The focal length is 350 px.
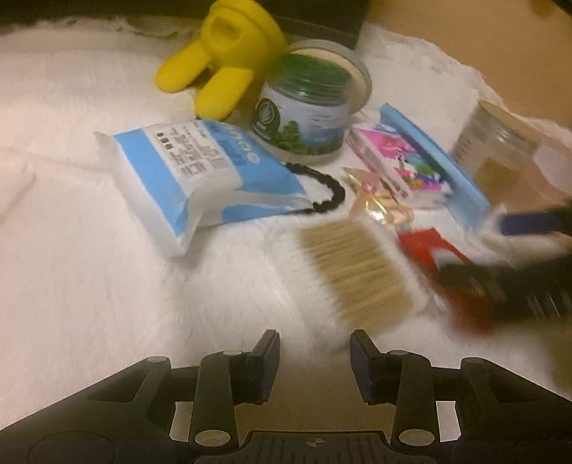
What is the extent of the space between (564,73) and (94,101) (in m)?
0.706

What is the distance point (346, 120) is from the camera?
0.275 metres

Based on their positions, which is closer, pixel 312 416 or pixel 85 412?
pixel 85 412

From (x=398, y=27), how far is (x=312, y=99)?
1.051ft

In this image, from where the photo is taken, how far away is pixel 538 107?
0.477 meters

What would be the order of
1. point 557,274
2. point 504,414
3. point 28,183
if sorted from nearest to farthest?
point 504,414
point 557,274
point 28,183

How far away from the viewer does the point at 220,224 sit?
0.690ft

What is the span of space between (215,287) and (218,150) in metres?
0.075

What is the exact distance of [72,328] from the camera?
144 millimetres

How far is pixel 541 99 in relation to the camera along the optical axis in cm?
46.5

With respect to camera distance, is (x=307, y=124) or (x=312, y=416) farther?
(x=307, y=124)

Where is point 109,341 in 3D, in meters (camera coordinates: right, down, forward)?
(-0.087, 0.052, 0.146)

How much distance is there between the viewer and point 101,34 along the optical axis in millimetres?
342

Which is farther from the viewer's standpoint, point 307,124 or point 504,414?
point 307,124

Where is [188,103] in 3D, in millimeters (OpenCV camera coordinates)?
(-80, -104, 259)

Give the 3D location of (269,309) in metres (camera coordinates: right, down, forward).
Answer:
(-0.009, 0.041, 0.180)

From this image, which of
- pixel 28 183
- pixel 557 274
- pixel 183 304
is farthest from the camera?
pixel 28 183

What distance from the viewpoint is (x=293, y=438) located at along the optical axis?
2.30 inches

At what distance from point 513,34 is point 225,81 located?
48.8 centimetres

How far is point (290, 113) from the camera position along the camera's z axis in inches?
10.30

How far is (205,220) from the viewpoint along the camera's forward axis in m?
0.196

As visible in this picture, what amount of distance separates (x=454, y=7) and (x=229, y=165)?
1.573 feet

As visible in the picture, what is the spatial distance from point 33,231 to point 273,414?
6.93 inches
